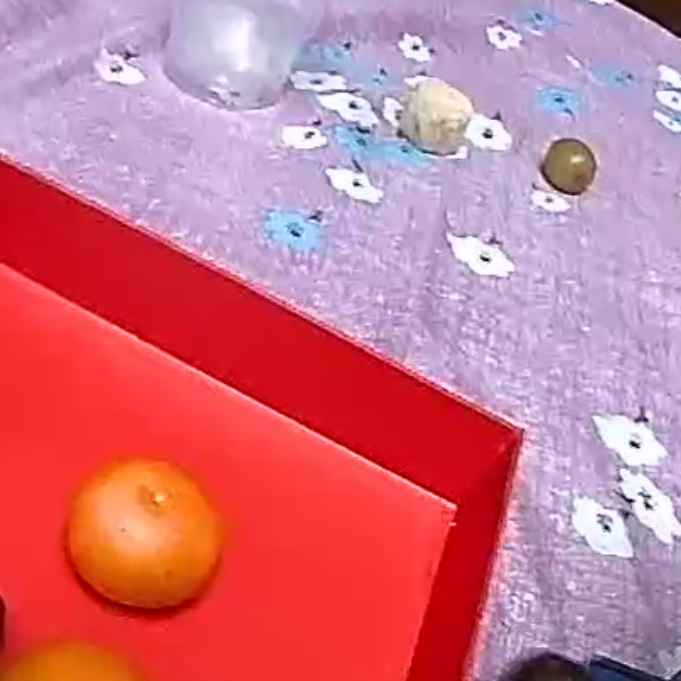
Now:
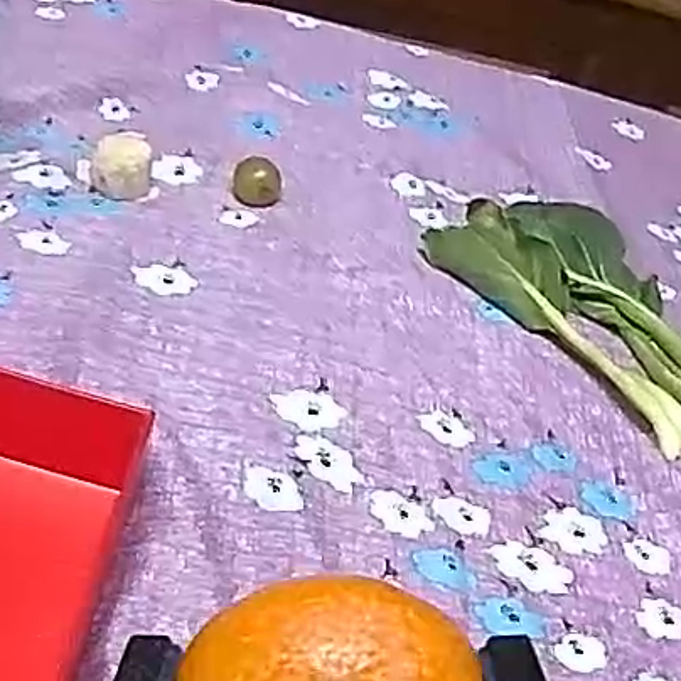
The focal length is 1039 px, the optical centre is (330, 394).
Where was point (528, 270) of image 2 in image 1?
out of view
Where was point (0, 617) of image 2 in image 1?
[327, 639]
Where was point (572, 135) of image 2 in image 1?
out of view
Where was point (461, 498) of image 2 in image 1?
out of view
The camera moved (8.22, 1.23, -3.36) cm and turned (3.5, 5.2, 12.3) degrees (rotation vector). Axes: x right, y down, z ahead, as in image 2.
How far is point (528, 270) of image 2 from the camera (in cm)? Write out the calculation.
Match in image 1: out of view, so can't triangulate
Estimated depth ≈ 47.8 cm
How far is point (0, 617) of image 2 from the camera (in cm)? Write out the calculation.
Match in image 1: (327, 639)
Lens distortion: too large to triangulate
Estimated depth ≈ 27.1 cm
